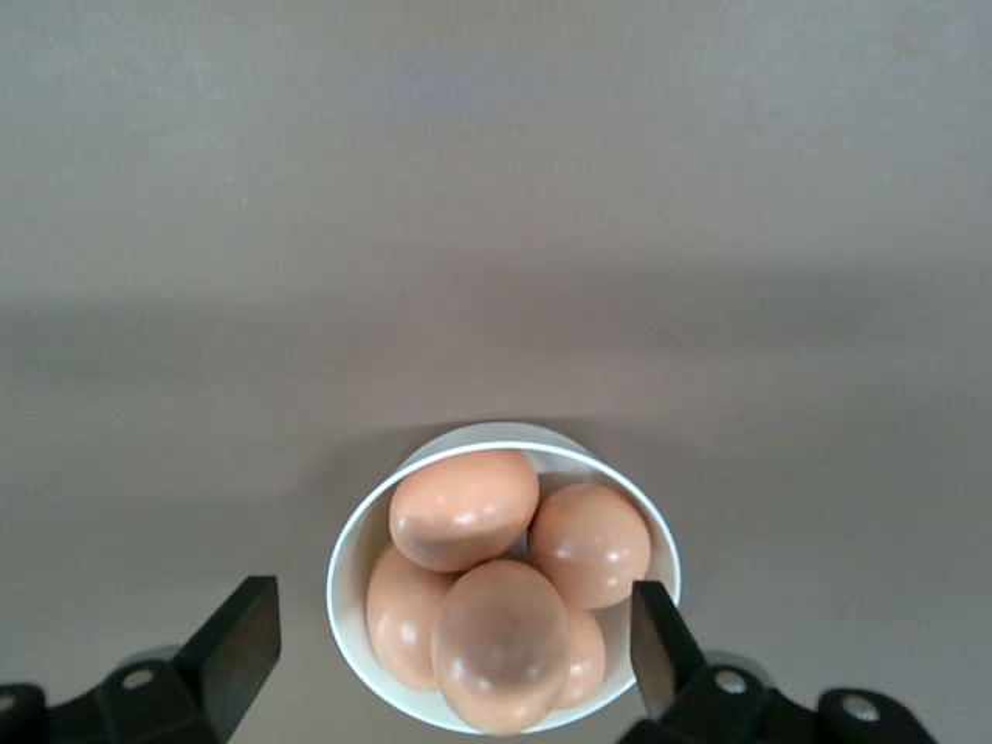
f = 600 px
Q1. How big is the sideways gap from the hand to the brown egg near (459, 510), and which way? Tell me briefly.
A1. Best guess: 2 mm to the left.

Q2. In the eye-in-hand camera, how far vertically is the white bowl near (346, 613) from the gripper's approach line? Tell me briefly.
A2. Nudge it 30 mm down.

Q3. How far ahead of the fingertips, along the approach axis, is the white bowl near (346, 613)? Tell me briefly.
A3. Around 45 mm to go.

